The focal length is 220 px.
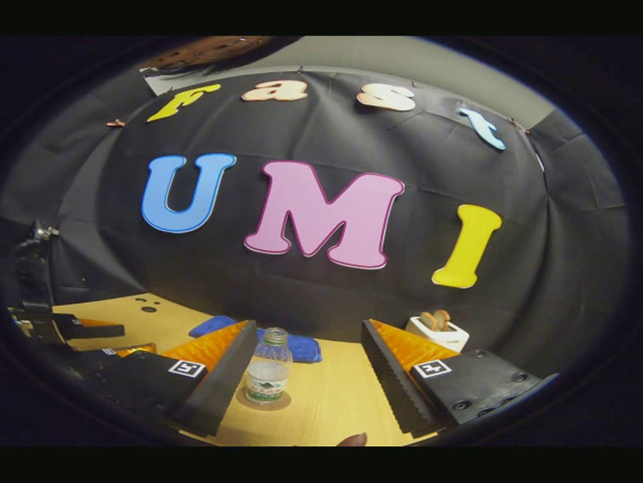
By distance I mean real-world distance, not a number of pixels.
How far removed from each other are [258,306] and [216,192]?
459 millimetres

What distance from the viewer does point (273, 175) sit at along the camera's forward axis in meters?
0.653

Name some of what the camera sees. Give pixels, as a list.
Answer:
- water bottle (268,366)
- round coaster (264,403)

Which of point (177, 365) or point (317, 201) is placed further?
point (317, 201)

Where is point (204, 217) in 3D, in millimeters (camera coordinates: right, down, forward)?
(-374, -99, 641)

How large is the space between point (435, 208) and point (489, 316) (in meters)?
0.582

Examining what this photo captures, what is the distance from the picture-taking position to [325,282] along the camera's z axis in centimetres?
68.4

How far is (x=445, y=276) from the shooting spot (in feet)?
2.200

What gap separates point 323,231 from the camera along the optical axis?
665mm

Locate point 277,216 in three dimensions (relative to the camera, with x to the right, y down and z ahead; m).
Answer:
(-0.132, -0.090, 0.664)

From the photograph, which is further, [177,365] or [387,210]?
[387,210]

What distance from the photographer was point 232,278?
2.225 ft

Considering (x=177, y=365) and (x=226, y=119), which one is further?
(x=226, y=119)

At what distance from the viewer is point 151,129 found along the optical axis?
1.872 feet

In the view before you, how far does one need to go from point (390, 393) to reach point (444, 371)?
3.0 cm

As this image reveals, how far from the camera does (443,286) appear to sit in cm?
67.8

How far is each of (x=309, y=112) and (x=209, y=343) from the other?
0.788 metres

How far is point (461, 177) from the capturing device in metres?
0.644
